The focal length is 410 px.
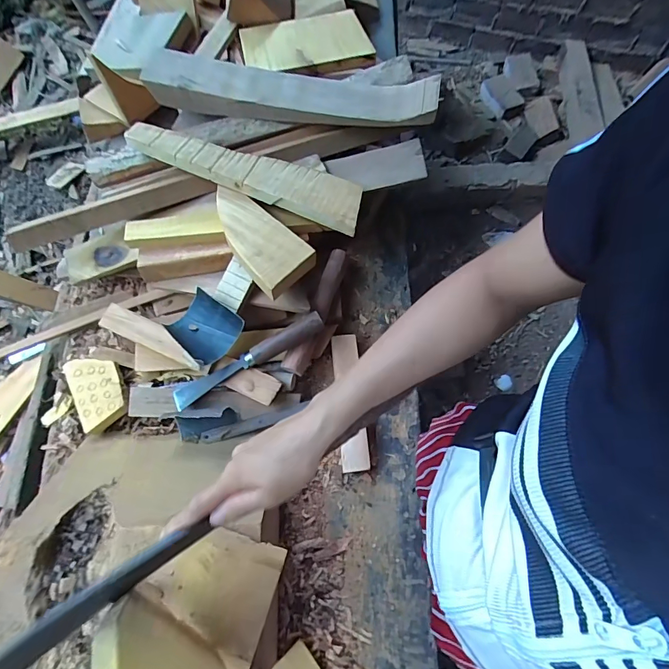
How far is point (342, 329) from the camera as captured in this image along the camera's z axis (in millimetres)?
739

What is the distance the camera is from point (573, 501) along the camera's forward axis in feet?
0.566

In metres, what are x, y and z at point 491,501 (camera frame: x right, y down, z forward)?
(0.118, 0.126, 0.314)

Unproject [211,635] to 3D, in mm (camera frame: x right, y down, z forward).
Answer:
(-118, 289, 394)

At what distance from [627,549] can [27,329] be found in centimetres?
163.1

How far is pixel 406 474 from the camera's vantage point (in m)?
0.666

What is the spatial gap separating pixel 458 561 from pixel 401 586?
0.307m

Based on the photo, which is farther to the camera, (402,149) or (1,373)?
(1,373)

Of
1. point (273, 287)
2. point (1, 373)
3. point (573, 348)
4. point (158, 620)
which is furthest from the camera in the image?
point (1, 373)

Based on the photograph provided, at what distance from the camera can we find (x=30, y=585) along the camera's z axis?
0.478 meters

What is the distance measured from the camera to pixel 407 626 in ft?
1.962

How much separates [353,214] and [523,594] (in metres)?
0.550

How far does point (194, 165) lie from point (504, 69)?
176.2 centimetres

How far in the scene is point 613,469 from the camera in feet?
0.529

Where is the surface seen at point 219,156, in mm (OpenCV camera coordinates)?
(-190, -293, 661)

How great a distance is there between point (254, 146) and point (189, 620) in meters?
0.706

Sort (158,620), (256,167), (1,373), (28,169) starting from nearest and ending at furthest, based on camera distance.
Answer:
(158,620) → (256,167) → (1,373) → (28,169)

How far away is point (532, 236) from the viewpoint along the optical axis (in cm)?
32.5

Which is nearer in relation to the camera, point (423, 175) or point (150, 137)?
point (150, 137)

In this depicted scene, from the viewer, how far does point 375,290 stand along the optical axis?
2.551 feet

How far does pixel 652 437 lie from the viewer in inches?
5.98

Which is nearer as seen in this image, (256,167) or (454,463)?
(454,463)

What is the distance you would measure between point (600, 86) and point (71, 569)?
2421 millimetres
